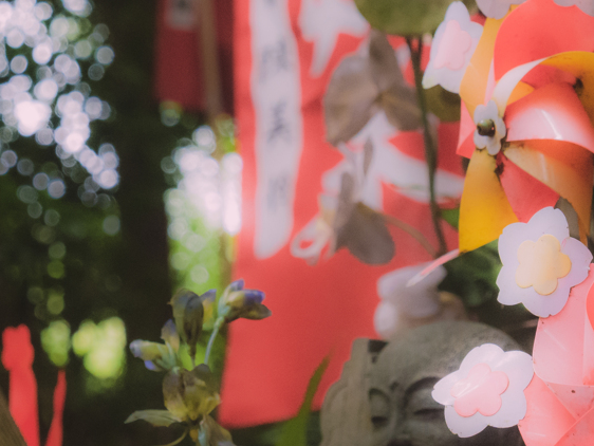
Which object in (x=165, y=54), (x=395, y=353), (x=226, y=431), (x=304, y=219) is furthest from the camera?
(x=165, y=54)

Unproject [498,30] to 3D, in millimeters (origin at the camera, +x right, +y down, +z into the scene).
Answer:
(93, -88, 348)

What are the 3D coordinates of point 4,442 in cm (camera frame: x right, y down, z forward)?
(-15, 11, 39)

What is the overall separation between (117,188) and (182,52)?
2.61 ft

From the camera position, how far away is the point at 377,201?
2.49ft

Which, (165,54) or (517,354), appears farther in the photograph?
(165,54)

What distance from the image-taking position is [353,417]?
0.45 metres

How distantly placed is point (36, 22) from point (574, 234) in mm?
3210

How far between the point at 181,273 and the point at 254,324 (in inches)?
104

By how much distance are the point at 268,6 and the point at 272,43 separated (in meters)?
0.06

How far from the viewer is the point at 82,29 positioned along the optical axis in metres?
3.33

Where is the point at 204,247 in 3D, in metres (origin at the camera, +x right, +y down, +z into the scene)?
(-0.55, 0.15, 4.59)

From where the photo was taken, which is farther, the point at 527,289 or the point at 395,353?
the point at 395,353

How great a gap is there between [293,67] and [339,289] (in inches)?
18.3

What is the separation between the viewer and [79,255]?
3.07m

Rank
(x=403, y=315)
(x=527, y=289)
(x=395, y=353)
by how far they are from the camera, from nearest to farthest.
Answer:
(x=527, y=289), (x=395, y=353), (x=403, y=315)

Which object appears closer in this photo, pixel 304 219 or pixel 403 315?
pixel 403 315

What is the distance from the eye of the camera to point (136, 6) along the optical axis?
3395mm

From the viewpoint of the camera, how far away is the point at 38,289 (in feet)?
9.68

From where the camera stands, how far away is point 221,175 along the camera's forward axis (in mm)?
2342

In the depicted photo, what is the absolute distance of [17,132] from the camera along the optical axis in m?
3.03

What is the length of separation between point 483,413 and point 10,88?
3058mm

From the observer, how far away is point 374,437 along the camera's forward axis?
16.6 inches
